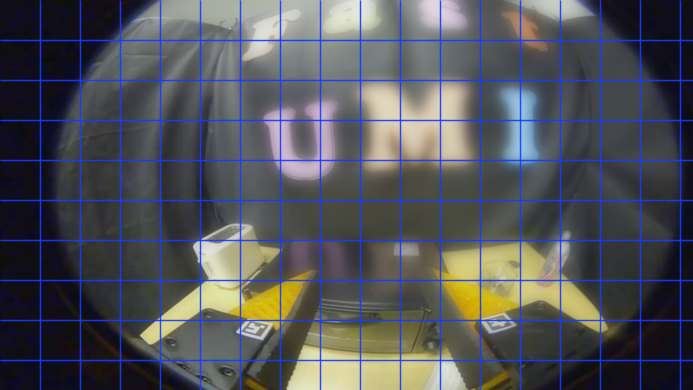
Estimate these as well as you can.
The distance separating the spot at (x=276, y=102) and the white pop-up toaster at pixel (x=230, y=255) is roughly 61.5cm.
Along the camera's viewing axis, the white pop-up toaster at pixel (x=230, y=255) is 51.8cm out.
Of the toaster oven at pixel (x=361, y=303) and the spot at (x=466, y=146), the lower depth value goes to the toaster oven at pixel (x=361, y=303).
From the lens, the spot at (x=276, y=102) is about 70.2cm away.
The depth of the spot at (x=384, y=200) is 70.5cm.
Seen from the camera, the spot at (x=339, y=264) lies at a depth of 35.6cm.
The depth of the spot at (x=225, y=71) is 69.5cm.
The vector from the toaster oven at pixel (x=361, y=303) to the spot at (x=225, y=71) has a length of 108.8cm.
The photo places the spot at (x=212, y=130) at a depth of 77.2cm.
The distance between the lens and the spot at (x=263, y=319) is 8.0cm.
